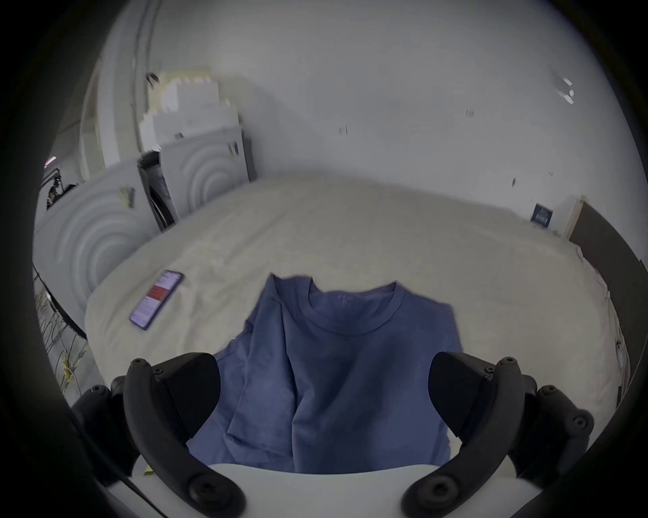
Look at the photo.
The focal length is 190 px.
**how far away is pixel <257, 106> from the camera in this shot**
I'd estimate 88.7 cm.

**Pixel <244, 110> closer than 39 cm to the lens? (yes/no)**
No

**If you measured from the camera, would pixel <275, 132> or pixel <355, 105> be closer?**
Pixel <355, 105> is in front.

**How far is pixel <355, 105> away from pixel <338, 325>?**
~100.3 cm

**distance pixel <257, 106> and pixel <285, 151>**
That's roughly 36.7 cm.

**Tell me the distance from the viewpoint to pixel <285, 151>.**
Roughly 103.1 cm from the viewpoint.

